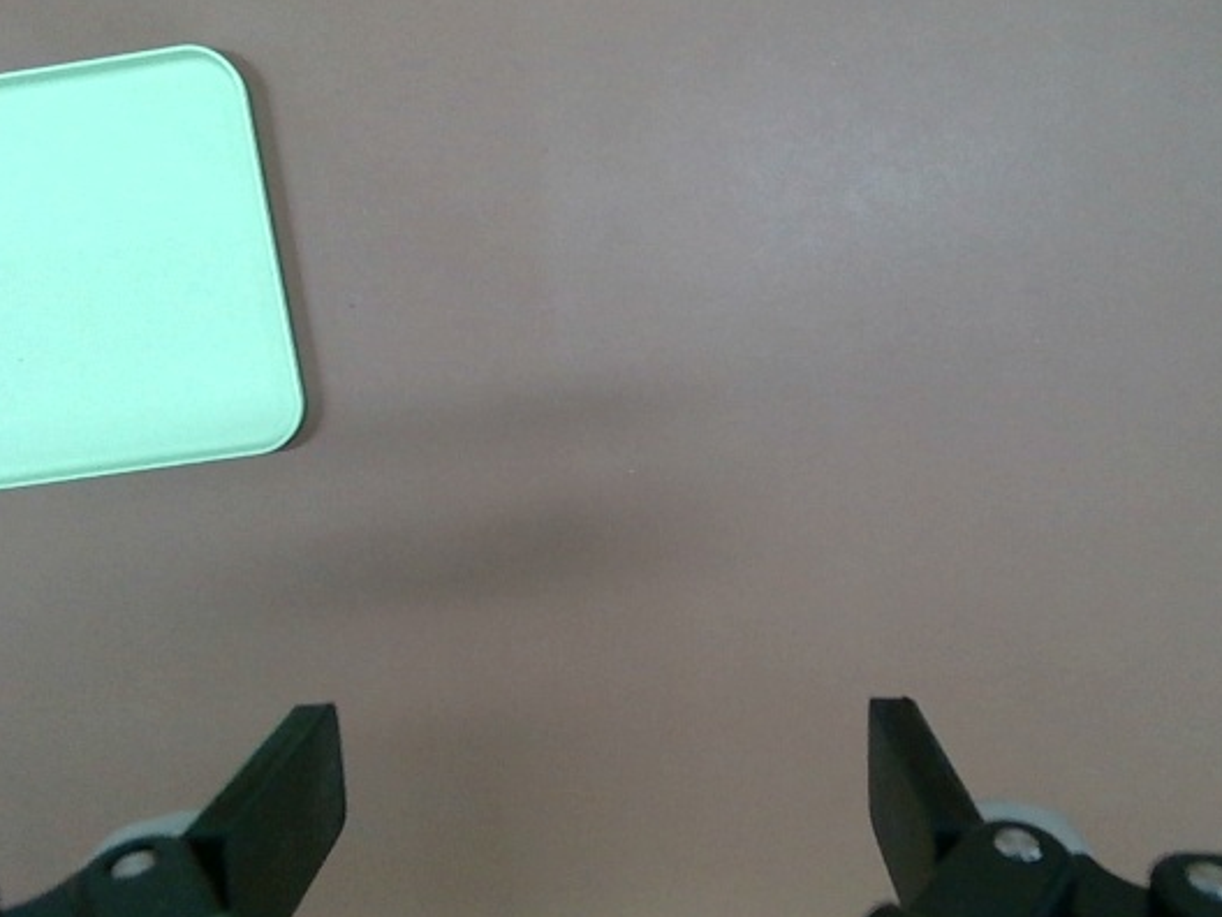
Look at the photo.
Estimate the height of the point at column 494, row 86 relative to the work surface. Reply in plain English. Its height is 0.0 cm.
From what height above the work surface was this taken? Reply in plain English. The camera is at 58.7 cm.
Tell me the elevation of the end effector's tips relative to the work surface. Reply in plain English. The tips are 43.3 cm up.
